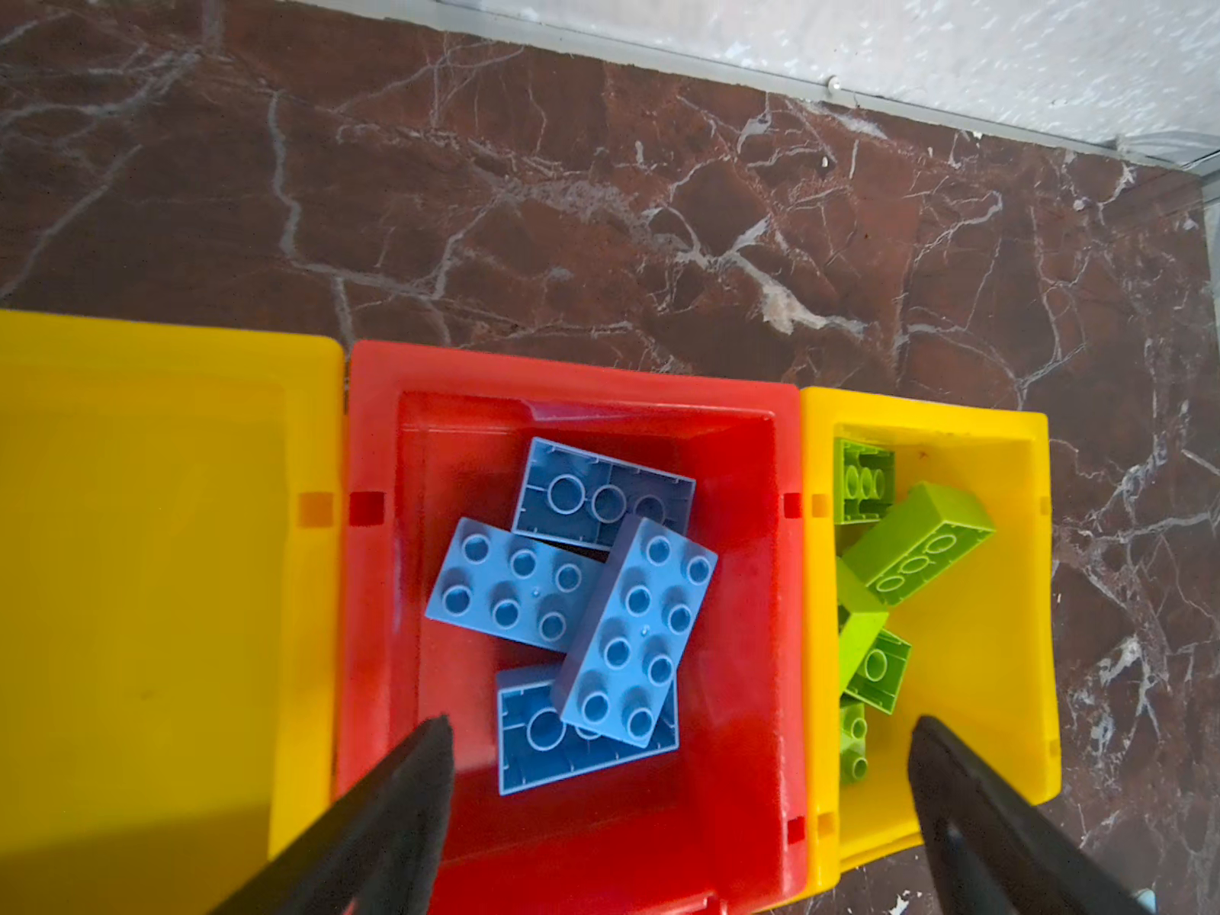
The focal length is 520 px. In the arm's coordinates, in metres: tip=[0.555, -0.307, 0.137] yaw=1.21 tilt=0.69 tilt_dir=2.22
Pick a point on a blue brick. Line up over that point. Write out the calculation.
Blue brick: pixel (640, 618)
Where the gripper would land: (580, 653)
Gap right in the image: about 0.018 m
Gap up in the image: about 0.009 m
Image right, in the arm's axes = (cos(yaw), sin(yaw)) = (cos(1.21), sin(1.21)) = (0.353, 0.936)
Image up, in the arm's axes = (-sin(yaw), cos(yaw)) = (-0.936, 0.353)
Move = gap right * image right + gap up * image up = 0.018 * (0.353, 0.936) + 0.009 * (-0.936, 0.353) = (-0.002, 0.020) m
New position = tip + move = (0.555, -0.307) + (-0.002, 0.020) = (0.553, -0.287) m
Length of the move = sqrt((-0.002)^2 + 0.020^2) = 0.02010 m
Lined up to begin with (within 0.02 m)? 0.02010 >= 0.02, so no
